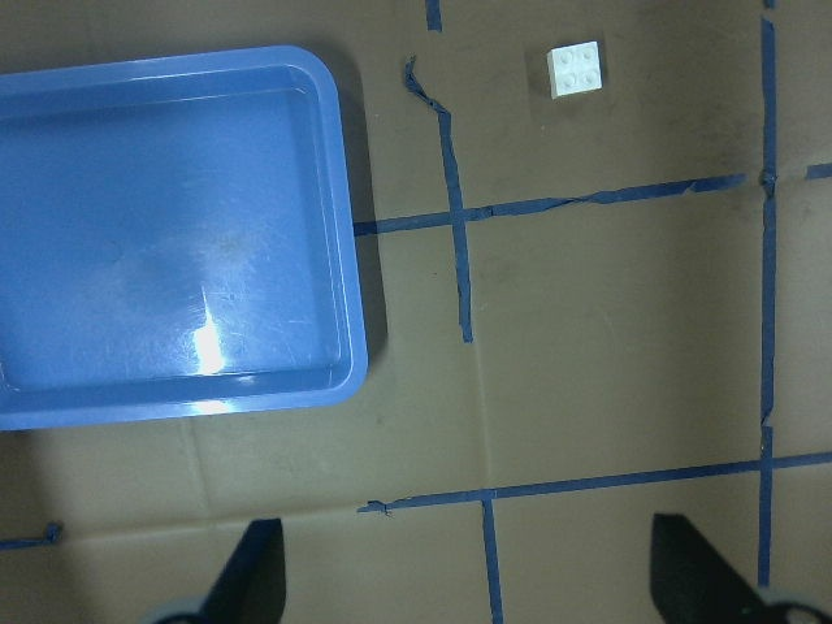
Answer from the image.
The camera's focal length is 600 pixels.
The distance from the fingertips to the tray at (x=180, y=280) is 0.390 m.
